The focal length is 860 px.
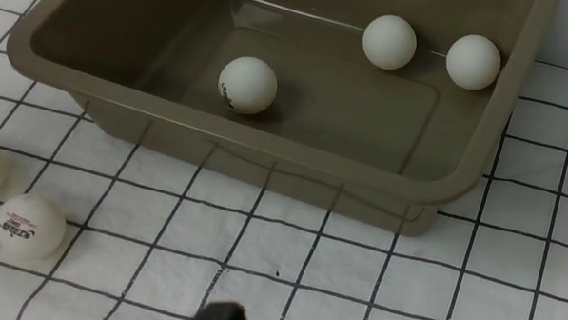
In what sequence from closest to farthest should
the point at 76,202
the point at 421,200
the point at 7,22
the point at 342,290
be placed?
the point at 421,200 → the point at 342,290 → the point at 76,202 → the point at 7,22

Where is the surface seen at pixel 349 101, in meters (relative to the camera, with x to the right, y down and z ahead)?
(0.048, -0.043, 0.636)

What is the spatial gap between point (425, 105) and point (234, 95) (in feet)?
0.451

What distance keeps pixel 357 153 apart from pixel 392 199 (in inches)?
3.78

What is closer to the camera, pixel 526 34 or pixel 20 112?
pixel 526 34

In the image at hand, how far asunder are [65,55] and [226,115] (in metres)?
0.115

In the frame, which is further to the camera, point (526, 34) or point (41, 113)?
point (41, 113)

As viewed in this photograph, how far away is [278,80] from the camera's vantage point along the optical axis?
65.9 cm

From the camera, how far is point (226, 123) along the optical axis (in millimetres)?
511

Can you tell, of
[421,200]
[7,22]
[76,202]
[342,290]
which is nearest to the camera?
[421,200]

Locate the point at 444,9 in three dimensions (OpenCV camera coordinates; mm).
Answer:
(119, -113, 635)

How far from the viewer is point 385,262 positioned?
54.8 centimetres

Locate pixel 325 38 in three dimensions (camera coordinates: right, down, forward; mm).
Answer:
(32, -95, 679)

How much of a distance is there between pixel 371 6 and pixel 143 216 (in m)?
0.236

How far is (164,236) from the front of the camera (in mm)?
577

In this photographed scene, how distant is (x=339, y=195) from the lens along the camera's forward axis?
1.785 ft

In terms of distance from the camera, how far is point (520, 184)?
577 mm

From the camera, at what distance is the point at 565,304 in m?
0.516

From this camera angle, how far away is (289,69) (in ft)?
2.178

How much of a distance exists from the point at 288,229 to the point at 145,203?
3.85 inches

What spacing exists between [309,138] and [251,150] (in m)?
0.124

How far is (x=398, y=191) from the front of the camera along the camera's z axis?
472mm

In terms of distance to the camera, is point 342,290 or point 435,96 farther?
point 435,96
